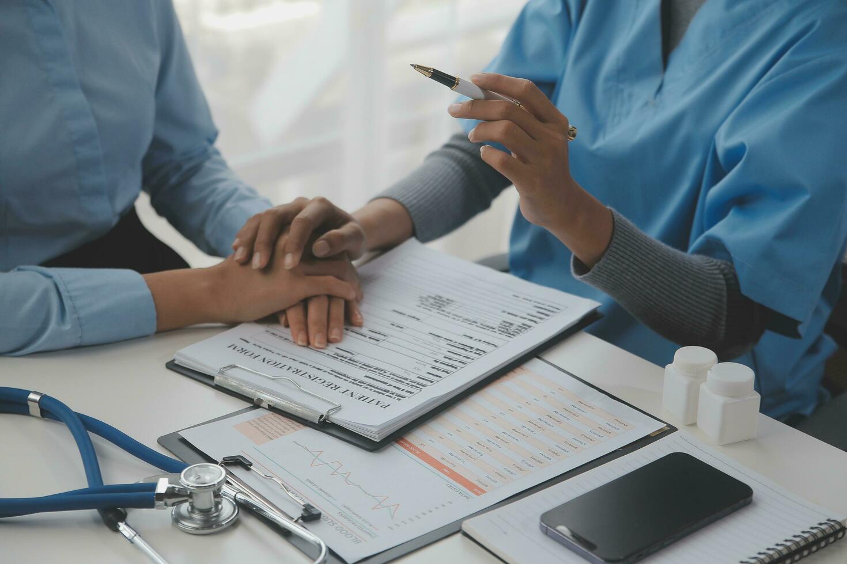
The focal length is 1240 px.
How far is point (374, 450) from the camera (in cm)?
91.1
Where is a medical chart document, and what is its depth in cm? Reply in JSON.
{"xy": [399, 342], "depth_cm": 104.7}
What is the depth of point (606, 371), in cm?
101.5
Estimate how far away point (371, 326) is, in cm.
107.8
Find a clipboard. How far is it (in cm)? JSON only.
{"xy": [351, 434], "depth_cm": 92.5}
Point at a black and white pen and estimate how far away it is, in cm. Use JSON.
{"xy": [472, 90], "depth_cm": 99.3}
